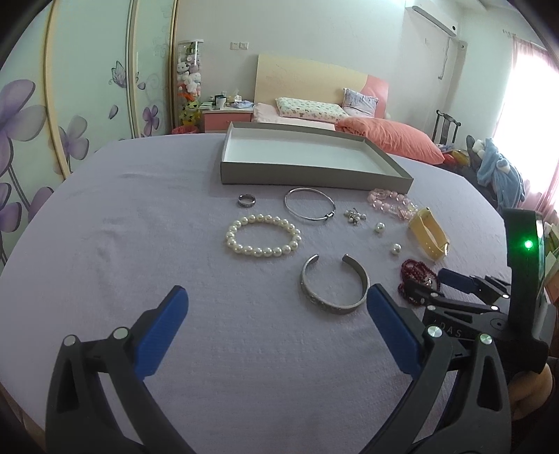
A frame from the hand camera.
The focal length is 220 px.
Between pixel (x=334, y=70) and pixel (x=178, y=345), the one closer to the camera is pixel (x=178, y=345).
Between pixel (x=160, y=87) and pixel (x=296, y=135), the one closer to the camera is pixel (x=296, y=135).
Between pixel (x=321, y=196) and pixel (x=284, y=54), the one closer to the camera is pixel (x=321, y=196).
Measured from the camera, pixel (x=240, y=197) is 0.270 m away.
